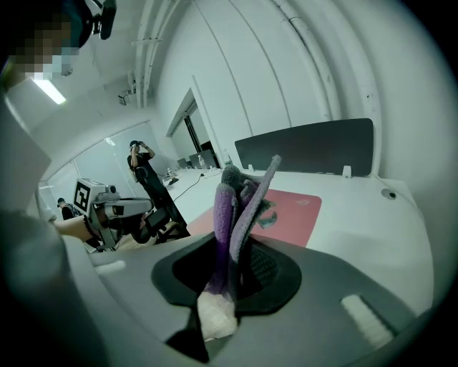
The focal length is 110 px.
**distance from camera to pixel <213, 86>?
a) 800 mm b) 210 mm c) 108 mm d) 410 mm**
a

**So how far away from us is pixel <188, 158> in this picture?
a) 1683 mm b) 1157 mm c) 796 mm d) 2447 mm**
d

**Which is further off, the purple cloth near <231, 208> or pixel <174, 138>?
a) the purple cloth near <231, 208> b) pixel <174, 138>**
b

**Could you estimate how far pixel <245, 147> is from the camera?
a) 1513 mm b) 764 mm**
b

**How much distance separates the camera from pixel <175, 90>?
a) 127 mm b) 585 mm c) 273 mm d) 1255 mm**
d

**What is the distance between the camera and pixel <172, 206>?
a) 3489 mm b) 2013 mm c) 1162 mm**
c

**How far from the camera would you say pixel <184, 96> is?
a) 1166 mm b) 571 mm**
a

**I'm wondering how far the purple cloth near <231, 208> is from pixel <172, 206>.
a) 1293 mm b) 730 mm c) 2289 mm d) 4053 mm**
a

